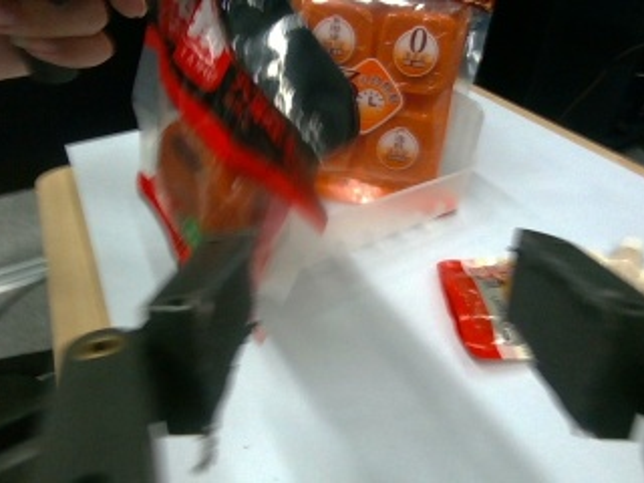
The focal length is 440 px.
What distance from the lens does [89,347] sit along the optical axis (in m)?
0.063

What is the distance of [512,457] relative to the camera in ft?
0.764

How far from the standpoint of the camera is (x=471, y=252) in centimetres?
35.5

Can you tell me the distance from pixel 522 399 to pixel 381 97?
0.252 meters

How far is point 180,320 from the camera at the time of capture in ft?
0.196

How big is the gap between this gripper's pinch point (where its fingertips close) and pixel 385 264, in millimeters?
239

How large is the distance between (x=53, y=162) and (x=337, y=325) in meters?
1.348

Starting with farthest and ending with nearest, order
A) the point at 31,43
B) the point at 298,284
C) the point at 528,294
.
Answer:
1. the point at 298,284
2. the point at 31,43
3. the point at 528,294

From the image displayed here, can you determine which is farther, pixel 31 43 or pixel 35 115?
pixel 35 115

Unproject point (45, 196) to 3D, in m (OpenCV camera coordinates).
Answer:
(-0.292, -0.048, 0.471)

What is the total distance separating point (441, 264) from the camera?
1.079ft

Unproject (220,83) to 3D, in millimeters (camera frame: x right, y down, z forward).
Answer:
(-35, -55, 154)

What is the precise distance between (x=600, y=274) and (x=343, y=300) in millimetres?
255

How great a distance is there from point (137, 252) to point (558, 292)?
0.353 m

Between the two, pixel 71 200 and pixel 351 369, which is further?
pixel 71 200

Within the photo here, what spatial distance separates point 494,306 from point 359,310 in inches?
3.61

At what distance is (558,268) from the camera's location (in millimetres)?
73

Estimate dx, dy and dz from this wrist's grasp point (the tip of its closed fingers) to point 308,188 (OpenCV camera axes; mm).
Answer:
(-17, -25, 39)

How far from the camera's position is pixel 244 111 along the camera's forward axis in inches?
5.89

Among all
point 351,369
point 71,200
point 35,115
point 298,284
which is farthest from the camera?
point 35,115

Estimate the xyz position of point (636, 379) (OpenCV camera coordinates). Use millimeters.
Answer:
(47, 20, 62)

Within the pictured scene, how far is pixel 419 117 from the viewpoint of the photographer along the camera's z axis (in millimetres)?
371

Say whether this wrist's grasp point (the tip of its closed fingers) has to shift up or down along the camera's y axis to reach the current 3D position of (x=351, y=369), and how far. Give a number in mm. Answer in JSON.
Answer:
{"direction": "down", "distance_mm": 75}

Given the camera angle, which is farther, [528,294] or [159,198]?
[159,198]

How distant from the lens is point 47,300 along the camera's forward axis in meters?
1.205

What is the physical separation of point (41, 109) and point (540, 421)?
1416 mm

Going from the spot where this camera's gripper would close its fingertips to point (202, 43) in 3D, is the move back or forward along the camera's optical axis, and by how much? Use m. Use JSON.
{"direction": "forward", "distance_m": 0.043}
